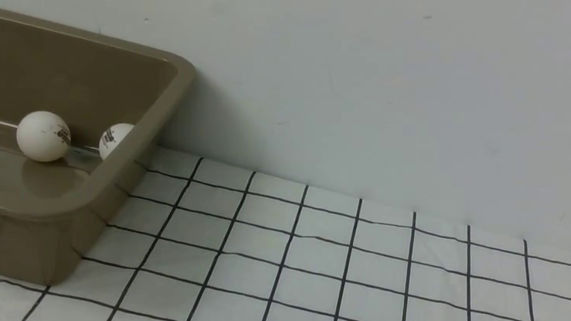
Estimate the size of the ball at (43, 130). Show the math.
True span ≈ 3.8 cm
Endpoints: (43, 111), (43, 161)
Span in the image = 161 − 111 = 50 px
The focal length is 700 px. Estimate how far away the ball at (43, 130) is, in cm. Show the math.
Depth = focal length × true span ÷ span in the image = 700 × 3.8 ÷ 50 = 53.2 cm
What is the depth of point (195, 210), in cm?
55.4
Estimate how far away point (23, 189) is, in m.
0.54
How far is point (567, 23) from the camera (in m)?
0.48
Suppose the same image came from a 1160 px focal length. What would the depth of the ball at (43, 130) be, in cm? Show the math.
Depth = focal length × true span ÷ span in the image = 1160 × 3.8 ÷ 50 = 88.2 cm
